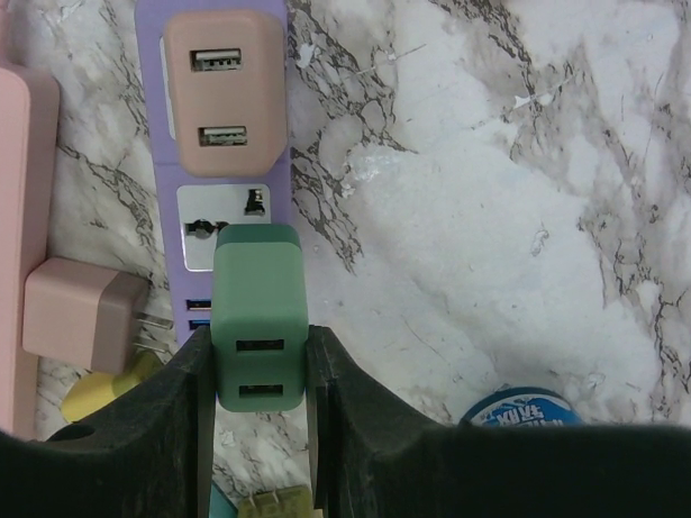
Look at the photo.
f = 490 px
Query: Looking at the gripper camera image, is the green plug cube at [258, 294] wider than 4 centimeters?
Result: no
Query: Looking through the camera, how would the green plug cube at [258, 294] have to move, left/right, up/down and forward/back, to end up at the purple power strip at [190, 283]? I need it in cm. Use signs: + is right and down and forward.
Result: [-3.0, -0.2, 6.0]
